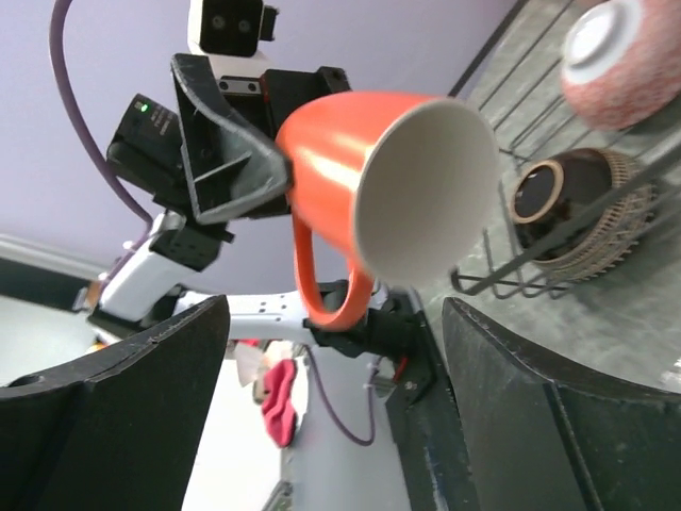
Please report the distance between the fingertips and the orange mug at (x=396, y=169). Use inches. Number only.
2.4
